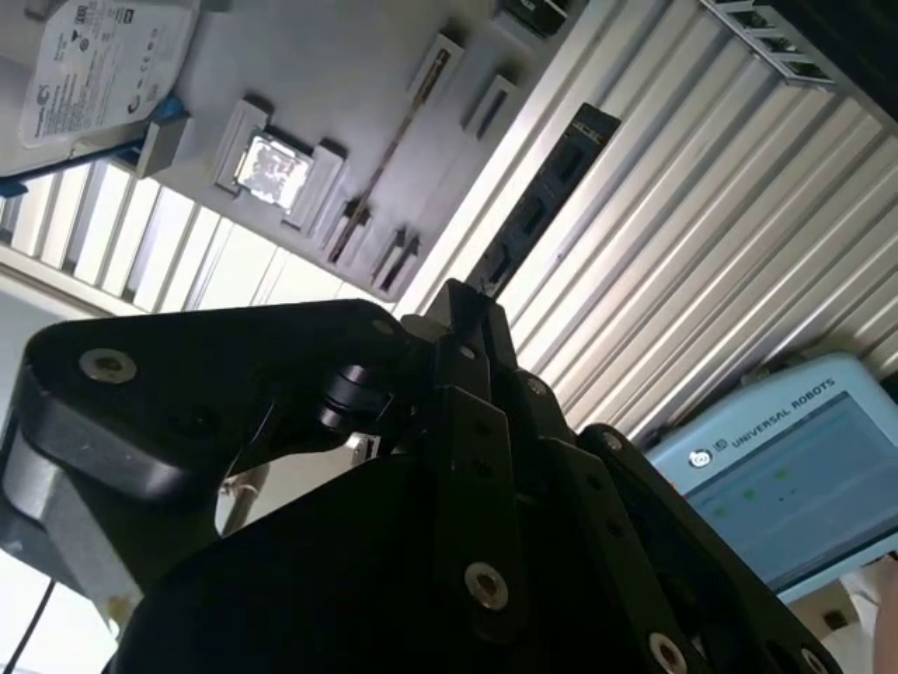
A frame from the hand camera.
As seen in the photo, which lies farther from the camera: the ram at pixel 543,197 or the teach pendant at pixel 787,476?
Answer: The teach pendant.
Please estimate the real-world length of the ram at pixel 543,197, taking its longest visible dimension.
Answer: 5.3 cm.
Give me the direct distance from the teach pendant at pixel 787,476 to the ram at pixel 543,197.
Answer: 39.3 cm.
